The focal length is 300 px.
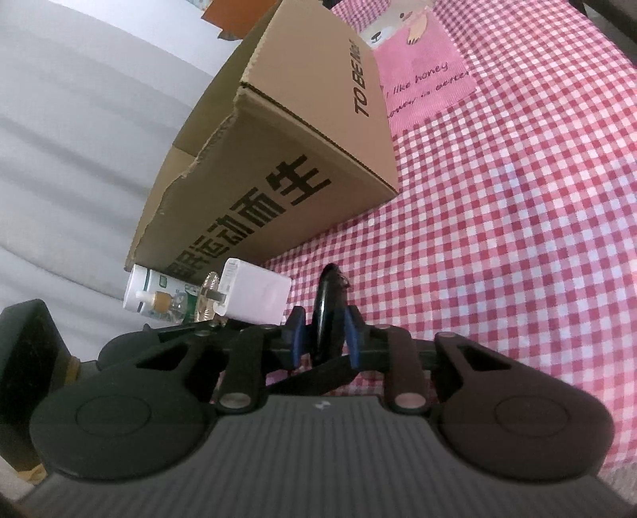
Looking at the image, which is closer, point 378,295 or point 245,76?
point 245,76

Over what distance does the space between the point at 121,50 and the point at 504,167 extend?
171.8 centimetres

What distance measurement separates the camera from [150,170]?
1.233m

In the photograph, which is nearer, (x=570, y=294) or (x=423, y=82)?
(x=570, y=294)

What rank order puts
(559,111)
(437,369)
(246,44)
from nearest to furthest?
(437,369) → (559,111) → (246,44)

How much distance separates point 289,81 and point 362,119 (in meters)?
0.060

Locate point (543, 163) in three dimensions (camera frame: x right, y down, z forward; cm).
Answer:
(10.8, -4.1, 11.2)

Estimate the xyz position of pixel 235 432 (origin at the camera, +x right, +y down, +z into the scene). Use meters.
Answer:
(-0.017, 0.036, 0.048)

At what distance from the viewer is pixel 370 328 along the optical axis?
4.13 inches

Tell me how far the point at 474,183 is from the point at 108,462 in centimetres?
17.6

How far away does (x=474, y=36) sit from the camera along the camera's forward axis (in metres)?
0.165

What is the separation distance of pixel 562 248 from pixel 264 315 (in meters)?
0.196

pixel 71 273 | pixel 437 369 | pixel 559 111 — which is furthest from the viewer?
pixel 71 273

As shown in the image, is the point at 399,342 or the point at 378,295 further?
the point at 378,295

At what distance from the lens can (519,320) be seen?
10.3 cm

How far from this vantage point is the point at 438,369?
0.265 ft

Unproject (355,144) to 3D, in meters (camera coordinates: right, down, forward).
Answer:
(0.018, -0.058, 0.160)

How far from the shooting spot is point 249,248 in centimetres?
24.5

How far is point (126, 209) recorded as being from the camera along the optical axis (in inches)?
44.98

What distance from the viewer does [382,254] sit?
17.3 cm

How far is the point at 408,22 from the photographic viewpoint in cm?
23.7

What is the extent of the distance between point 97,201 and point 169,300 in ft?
3.884

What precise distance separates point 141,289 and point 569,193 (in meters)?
0.346
